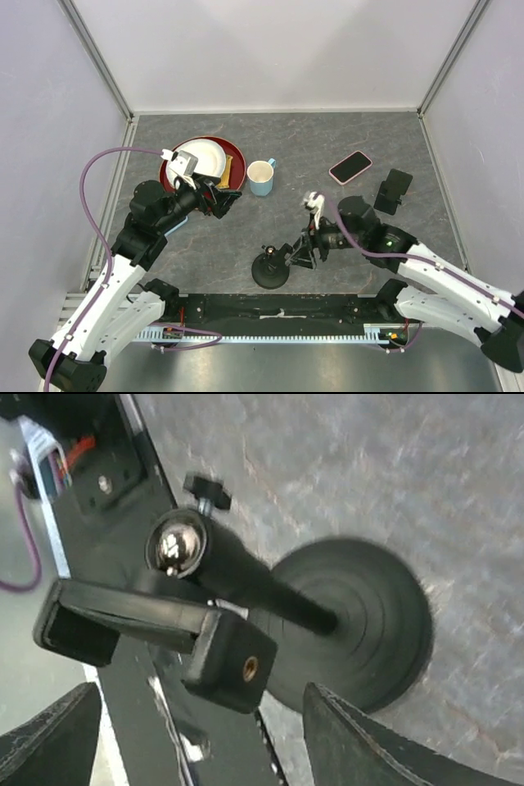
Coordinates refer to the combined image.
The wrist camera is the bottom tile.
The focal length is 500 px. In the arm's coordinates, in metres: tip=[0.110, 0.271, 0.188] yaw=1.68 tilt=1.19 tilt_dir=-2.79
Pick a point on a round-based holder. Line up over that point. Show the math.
Round-based holder: at (350, 626)
Spot straight below the gripper: (353, 725)
Offset right in the picture: about 0.007 m
Offset up in the picture: about 0.057 m
Picture right, in the arm's axes = (cos(yaw), sin(yaw)) = (cos(1.68), sin(1.68)) = (-0.109, 0.994)
Picture up, in the arm's axes = (-sin(yaw), cos(yaw)) = (-0.994, -0.109)
Move = offset right * picture right + offset up * picture up = 0.007 * (-0.109, 0.994) + 0.057 * (-0.994, -0.109) = (-0.057, 0.001) m
Goal = tip + move = (0.110, 0.271) + (-0.057, 0.001) = (0.053, 0.272) m
Distance to move = sqrt((-0.057)^2 + 0.001^2) = 0.057 m
Lined up already (within 0.02 m)? 0.057 >= 0.02, so no
